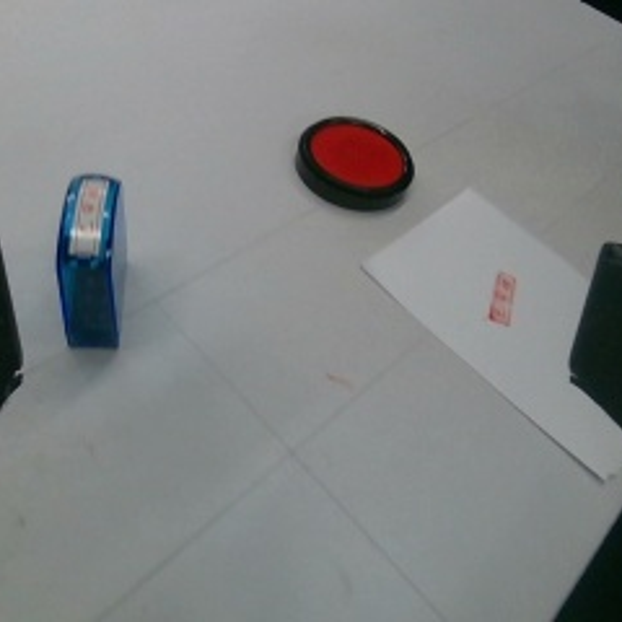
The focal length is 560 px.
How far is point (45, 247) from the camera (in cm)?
26.3
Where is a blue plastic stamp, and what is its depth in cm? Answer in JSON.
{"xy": [89, 265], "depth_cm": 19.9}
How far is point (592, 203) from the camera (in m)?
0.36
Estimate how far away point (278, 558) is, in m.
0.20
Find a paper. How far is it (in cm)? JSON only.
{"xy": [483, 283], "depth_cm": 29.8}
